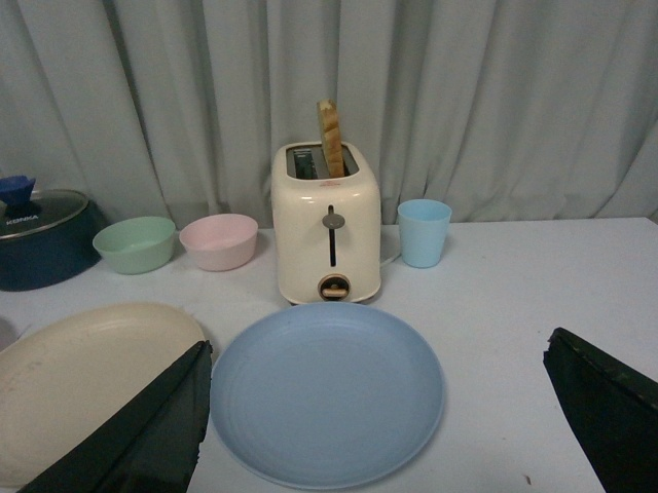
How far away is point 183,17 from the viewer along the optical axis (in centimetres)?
53.3

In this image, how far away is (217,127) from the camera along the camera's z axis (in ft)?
2.058

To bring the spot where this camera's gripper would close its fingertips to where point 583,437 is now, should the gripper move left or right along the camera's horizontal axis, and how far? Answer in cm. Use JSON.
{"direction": "right", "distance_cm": 4.7}

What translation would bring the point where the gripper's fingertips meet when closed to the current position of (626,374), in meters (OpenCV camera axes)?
(0.050, 0.002, -0.021)

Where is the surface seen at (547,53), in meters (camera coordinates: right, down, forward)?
(0.303, -0.276, 0.565)

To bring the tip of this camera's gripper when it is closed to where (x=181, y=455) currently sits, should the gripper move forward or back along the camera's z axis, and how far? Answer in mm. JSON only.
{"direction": "back", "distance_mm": 18}

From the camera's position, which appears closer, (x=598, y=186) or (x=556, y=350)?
(x=556, y=350)

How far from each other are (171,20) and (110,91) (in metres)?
0.139

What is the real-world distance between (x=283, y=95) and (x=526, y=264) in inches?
17.38

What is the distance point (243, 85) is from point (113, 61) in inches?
7.03

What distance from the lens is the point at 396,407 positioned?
0.394 metres

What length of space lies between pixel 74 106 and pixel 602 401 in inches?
27.54

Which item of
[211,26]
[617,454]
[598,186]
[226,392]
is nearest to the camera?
[617,454]

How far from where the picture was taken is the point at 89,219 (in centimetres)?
63.4

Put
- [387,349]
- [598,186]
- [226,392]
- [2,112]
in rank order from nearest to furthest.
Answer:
[226,392]
[387,349]
[2,112]
[598,186]

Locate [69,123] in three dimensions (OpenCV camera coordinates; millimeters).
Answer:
(-384, -189, 599)

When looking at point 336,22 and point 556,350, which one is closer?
point 556,350

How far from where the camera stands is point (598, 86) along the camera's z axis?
0.594 metres

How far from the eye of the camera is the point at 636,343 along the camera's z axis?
0.467 m

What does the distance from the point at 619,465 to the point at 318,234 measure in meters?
0.400

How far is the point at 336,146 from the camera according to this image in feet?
1.649

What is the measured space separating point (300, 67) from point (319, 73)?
2.8 cm

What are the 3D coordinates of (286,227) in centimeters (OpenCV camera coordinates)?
(-5.0, -2.8, 47.8)

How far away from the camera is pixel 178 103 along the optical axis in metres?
0.602

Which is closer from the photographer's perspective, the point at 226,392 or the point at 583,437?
the point at 583,437

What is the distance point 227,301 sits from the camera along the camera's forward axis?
0.560 m

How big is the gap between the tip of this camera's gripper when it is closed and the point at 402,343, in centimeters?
37.3
